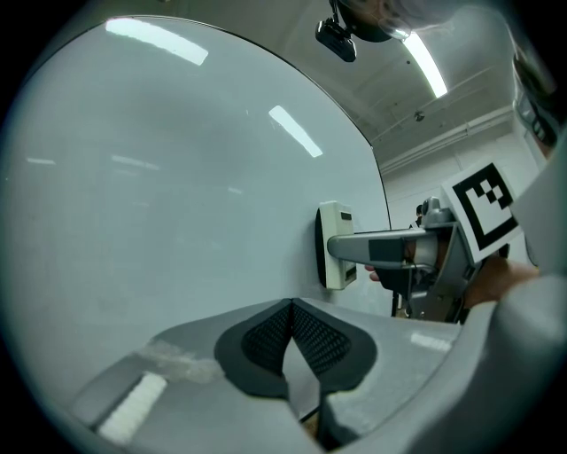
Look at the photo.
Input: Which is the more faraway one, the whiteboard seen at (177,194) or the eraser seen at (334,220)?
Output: The eraser
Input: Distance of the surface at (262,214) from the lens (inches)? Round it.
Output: 6 in
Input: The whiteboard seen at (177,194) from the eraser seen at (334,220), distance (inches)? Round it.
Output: 7 in
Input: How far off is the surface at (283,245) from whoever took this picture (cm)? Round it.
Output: 16 cm
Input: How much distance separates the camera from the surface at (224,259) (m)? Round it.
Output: 0.11 m
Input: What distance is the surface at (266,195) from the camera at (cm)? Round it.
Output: 15 cm
